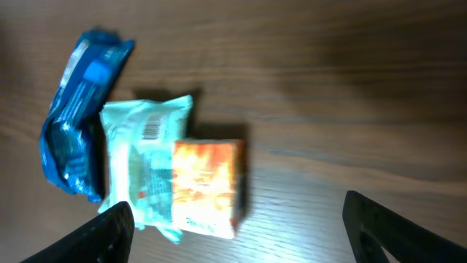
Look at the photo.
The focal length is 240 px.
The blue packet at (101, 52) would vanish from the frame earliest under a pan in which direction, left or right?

right

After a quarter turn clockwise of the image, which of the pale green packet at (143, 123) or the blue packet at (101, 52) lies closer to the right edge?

the blue packet

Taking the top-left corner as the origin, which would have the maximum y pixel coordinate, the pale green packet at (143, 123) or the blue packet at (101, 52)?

the pale green packet

